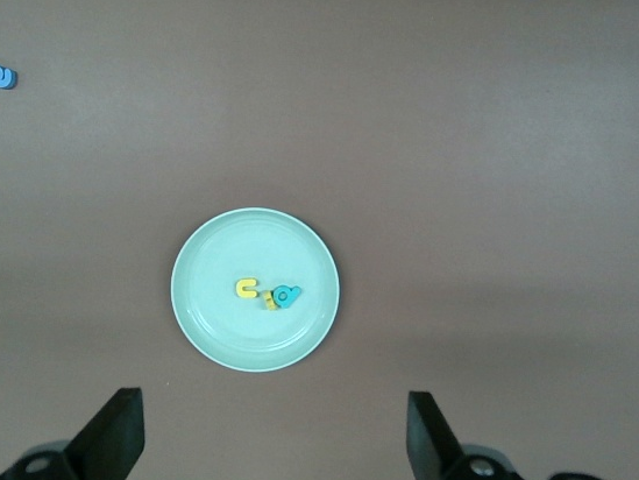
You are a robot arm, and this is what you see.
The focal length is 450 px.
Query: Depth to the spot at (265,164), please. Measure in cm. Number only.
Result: 53.4
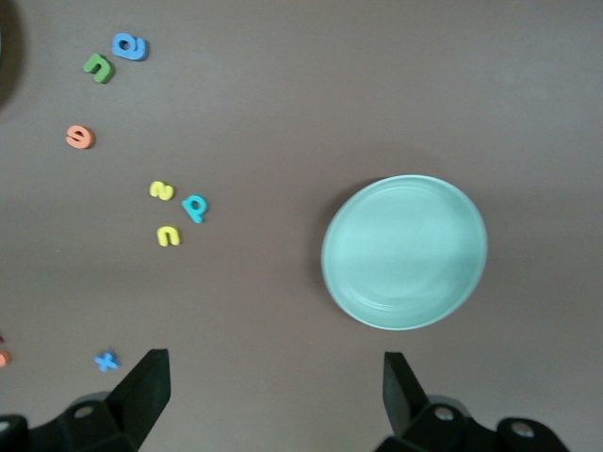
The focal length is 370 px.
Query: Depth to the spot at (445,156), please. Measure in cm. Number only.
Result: 43.2
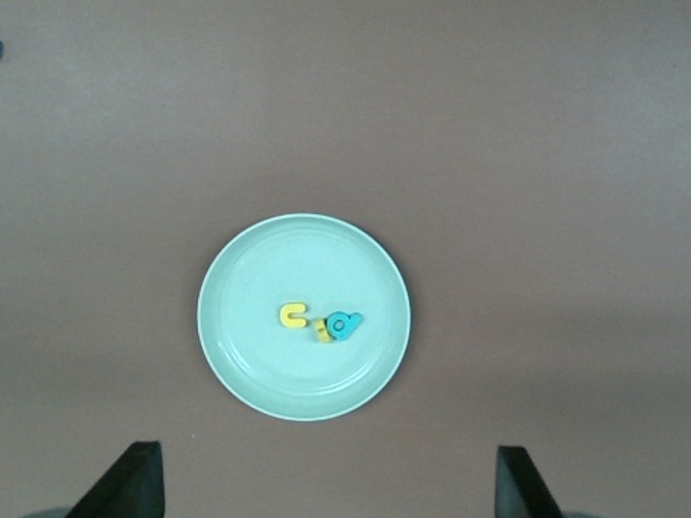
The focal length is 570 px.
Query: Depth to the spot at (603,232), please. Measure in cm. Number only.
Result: 53.0
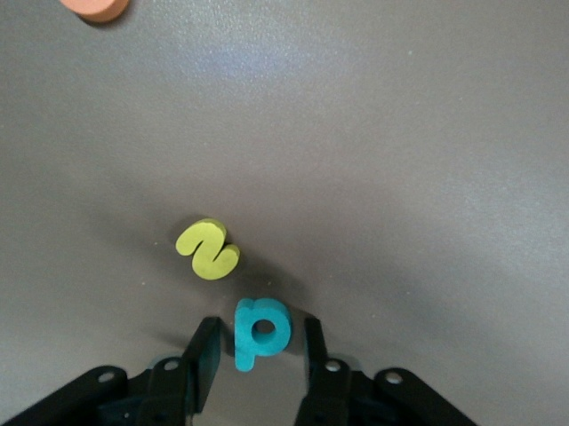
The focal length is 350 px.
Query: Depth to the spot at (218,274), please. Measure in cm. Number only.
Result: 14.3
